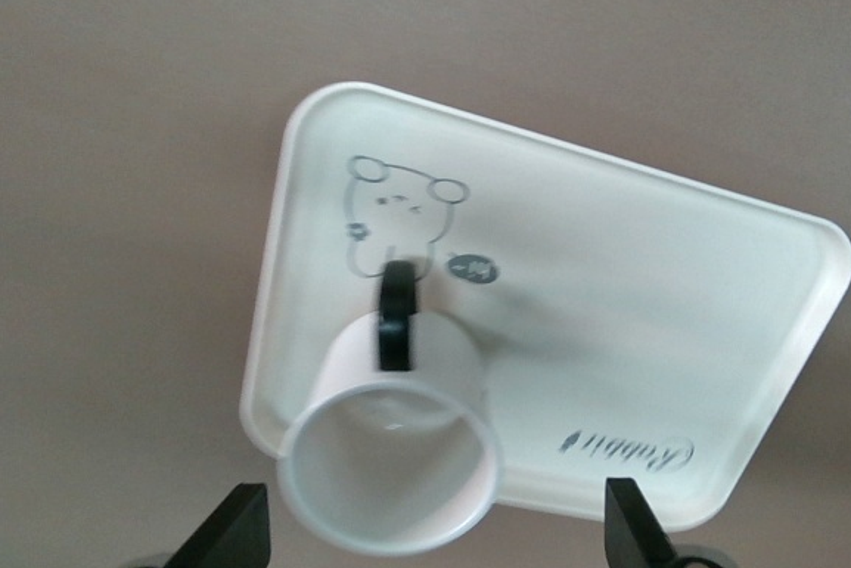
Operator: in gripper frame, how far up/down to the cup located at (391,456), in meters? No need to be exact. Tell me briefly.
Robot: Move 0.05 m down.
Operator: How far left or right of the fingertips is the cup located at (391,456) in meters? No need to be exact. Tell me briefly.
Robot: Estimate: 0.04 m to the left.
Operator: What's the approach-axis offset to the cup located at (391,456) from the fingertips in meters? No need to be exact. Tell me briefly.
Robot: Approximately 0.15 m.
